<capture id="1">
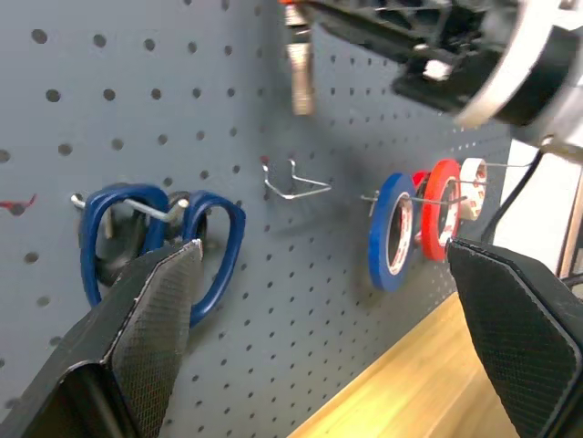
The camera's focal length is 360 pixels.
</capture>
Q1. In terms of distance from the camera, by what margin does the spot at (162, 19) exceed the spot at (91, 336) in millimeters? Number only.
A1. 120

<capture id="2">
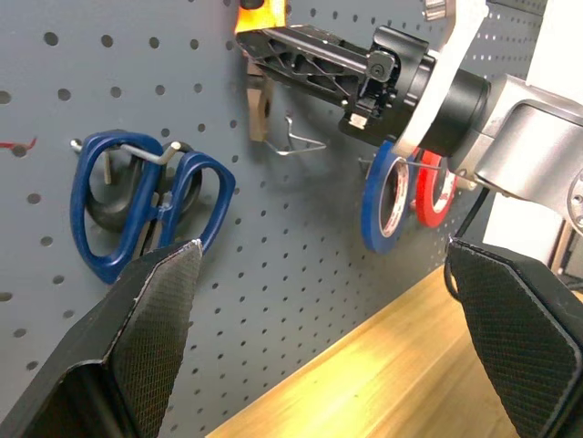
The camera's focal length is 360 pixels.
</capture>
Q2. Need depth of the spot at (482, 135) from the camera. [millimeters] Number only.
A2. 182

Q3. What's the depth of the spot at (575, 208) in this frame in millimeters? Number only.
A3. 170

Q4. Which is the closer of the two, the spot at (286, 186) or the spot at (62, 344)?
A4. spot at (62, 344)

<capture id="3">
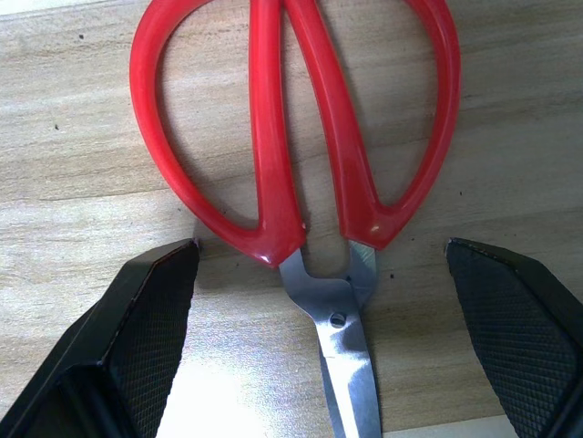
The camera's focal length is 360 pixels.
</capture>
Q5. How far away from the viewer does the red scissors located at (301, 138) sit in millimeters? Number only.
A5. 101

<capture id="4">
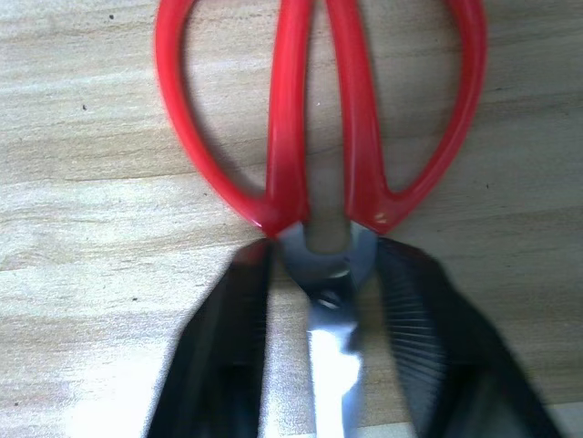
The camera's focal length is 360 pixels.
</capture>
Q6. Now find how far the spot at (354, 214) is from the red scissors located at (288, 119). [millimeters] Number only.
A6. 31

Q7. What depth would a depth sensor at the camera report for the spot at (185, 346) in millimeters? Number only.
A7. 71

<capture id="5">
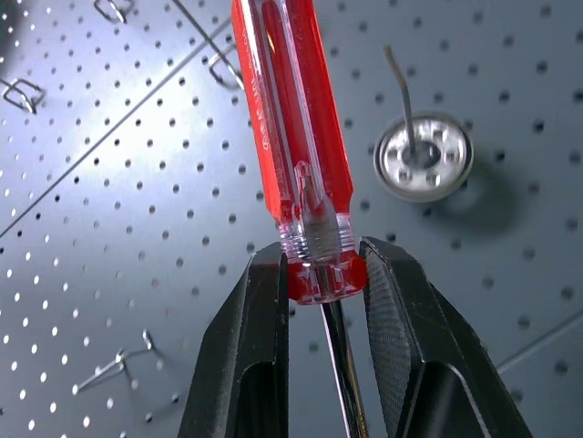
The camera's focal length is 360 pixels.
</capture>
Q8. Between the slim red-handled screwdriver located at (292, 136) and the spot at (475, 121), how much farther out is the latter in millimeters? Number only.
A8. 124

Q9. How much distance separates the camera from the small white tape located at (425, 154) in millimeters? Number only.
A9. 216

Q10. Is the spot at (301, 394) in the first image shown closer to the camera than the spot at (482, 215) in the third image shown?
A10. nope

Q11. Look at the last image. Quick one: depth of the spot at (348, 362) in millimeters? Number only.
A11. 100

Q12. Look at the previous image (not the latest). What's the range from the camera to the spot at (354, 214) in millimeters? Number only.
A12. 97

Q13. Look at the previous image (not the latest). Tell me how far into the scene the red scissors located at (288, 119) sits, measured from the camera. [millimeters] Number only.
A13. 97

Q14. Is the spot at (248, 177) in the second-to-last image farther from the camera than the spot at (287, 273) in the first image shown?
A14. nope

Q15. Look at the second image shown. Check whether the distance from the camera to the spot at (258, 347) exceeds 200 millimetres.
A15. yep

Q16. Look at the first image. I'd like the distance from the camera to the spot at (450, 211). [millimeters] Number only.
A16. 451

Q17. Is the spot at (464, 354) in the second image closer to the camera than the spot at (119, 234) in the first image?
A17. nope

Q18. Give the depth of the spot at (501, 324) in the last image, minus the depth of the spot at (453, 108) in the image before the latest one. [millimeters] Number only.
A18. 99

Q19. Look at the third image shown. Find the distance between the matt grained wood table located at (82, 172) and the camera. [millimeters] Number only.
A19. 104

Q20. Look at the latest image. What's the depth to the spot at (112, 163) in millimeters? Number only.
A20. 329

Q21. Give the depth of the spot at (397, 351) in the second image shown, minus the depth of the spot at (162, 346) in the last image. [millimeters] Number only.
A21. 138

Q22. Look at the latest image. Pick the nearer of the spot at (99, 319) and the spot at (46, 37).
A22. spot at (99, 319)

